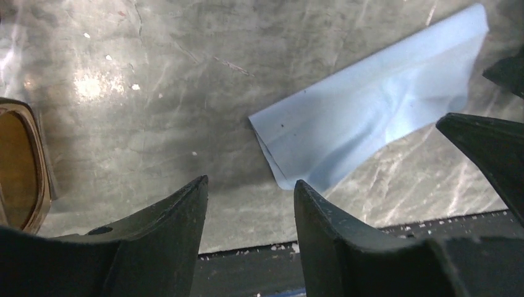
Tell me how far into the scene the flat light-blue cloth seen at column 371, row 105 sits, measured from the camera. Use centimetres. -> 15.9cm
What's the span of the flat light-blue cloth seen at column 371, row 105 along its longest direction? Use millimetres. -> 143mm
